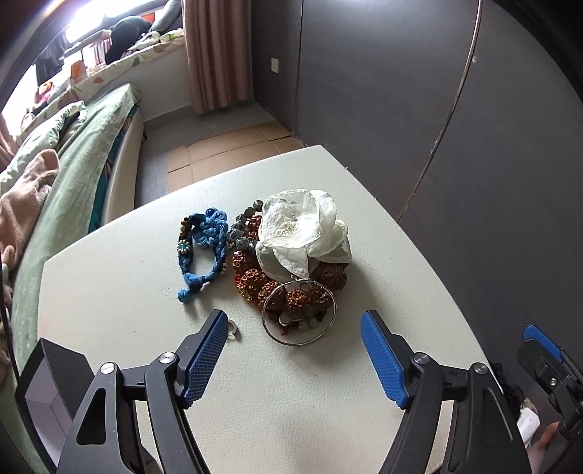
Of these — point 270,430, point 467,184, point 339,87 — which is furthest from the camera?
point 339,87

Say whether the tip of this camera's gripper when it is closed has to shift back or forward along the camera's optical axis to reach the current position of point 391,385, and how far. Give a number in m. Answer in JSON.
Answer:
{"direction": "back", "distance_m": 0.061}

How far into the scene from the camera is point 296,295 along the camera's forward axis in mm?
140

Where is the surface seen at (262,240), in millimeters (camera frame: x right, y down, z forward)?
(-21, -9, 154)

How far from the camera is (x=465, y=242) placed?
0.43m

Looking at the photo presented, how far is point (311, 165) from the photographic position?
0.25 metres

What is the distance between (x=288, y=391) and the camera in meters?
0.13

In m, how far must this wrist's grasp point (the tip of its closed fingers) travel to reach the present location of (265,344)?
0.04

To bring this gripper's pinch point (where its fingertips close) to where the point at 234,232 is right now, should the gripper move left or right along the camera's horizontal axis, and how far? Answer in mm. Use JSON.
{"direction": "left", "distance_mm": 42}

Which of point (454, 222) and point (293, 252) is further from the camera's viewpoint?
point (454, 222)

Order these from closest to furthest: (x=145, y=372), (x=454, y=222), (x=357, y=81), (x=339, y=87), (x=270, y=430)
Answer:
(x=145, y=372)
(x=270, y=430)
(x=454, y=222)
(x=357, y=81)
(x=339, y=87)

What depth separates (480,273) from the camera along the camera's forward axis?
406 mm

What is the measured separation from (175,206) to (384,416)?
27.2 centimetres

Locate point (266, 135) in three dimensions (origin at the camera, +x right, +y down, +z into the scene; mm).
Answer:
(-147, -639, 1093)

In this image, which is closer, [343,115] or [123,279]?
[123,279]

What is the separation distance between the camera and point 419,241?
59.1cm

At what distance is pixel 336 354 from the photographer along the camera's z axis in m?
0.14

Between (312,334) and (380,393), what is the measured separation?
0.07 m

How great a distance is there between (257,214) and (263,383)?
0.14 m

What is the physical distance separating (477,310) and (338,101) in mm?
802

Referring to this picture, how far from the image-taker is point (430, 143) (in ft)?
1.39

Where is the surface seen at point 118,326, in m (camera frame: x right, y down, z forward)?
(-0.153, 0.064, 0.144)

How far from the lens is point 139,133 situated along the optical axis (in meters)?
0.93

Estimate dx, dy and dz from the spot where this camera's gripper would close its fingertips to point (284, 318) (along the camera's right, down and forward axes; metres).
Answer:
(-0.006, 0.008, 0.015)

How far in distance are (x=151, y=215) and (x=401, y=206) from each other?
64.0cm

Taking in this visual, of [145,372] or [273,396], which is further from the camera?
[273,396]

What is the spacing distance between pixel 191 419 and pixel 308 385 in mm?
89
